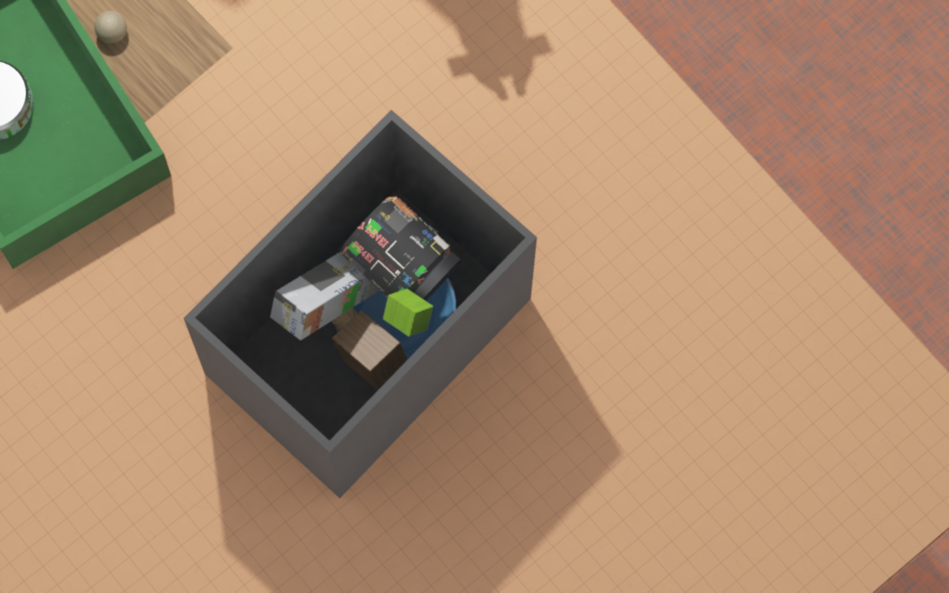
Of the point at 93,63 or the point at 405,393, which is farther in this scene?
the point at 93,63

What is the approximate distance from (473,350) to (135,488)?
15.22 inches

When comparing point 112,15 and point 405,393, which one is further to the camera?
point 112,15

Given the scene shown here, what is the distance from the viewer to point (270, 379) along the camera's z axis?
2687 millimetres

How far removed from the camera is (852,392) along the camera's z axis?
269.0 centimetres

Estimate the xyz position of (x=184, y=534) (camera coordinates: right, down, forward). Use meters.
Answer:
(-0.306, 0.251, 2.642)

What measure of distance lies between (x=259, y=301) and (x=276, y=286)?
26 mm

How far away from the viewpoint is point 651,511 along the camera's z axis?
8.702 feet

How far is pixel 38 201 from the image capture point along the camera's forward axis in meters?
2.741

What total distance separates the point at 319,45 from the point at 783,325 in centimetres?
60.1

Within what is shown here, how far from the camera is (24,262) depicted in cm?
272.4

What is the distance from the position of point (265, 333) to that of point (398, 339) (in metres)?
0.143

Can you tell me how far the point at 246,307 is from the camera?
260.3 cm

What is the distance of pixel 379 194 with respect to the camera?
2.709 metres

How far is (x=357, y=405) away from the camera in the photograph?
267.9cm

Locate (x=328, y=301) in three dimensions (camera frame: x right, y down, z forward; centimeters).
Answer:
(-14.8, 0.5, 255.0)
